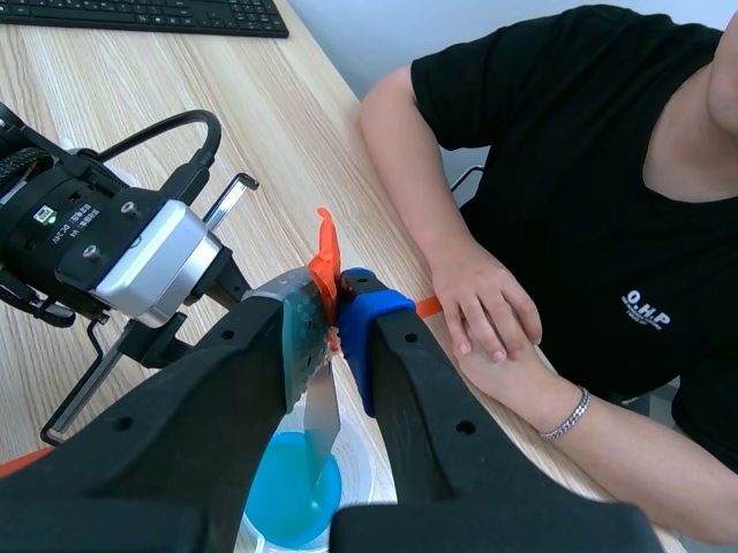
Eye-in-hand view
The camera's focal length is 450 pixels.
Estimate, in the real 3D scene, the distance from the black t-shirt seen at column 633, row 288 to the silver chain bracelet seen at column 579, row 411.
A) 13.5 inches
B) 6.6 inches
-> B)
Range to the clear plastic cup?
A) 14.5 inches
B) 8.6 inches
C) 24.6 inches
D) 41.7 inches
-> A)
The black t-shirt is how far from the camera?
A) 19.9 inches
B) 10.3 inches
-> A)
